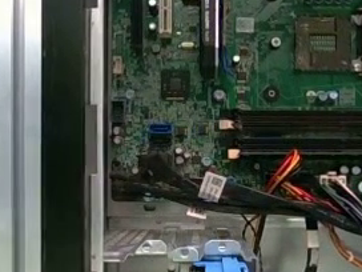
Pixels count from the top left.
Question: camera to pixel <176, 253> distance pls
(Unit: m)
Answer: Its depth is about 0.250 metres.

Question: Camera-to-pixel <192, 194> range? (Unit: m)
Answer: 0.328 metres, roughly.

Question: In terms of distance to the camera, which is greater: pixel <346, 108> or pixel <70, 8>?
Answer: I'd go with pixel <346, 108>.

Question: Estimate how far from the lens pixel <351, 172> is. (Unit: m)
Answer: 0.383 metres from the camera.

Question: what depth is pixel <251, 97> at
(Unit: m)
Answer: About 0.394 metres from the camera.

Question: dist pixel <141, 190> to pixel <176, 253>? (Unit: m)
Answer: Close to 0.105 metres.

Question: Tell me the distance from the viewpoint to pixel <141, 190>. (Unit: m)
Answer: Estimated at 0.350 metres.

